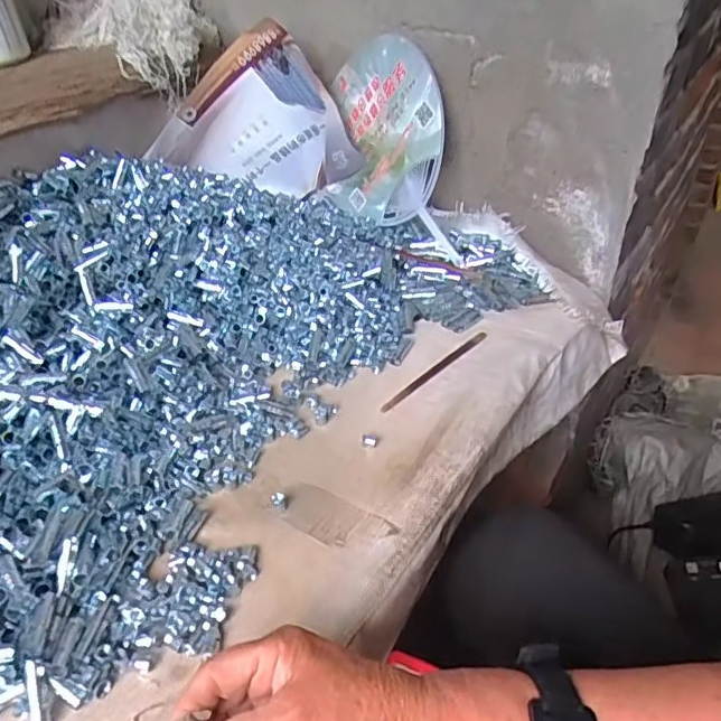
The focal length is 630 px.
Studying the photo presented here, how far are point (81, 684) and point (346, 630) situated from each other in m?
0.168

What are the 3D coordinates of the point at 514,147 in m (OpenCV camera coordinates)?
(0.173, -0.239, 0.712)

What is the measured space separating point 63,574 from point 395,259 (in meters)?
0.499

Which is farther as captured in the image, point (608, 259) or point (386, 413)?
point (608, 259)

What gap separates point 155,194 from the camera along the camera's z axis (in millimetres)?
729

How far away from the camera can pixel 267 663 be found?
321mm

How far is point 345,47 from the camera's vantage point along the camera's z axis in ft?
2.501

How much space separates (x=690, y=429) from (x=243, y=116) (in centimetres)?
70.6

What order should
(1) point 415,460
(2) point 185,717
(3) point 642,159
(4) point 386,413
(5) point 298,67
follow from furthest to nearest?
(5) point 298,67, (3) point 642,159, (4) point 386,413, (1) point 415,460, (2) point 185,717

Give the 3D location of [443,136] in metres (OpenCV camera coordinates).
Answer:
(0.093, -0.250, 0.706)

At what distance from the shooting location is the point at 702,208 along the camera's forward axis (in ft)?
6.745

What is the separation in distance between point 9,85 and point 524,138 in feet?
1.790

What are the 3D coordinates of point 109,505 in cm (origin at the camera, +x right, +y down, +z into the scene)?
(-19.2, 11.1, 48.5)

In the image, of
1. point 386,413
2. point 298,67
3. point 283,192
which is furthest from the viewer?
point 283,192

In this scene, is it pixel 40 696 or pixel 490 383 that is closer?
pixel 40 696

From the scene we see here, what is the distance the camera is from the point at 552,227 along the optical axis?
74.5cm

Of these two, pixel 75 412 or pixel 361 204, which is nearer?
pixel 75 412

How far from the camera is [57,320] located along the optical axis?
0.645m

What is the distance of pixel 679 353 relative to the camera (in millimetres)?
1660

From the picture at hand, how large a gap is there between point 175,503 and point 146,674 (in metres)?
0.134

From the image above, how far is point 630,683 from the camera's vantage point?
33.7 cm

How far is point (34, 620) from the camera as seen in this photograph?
1.354 ft

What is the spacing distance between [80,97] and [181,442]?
42.2 cm
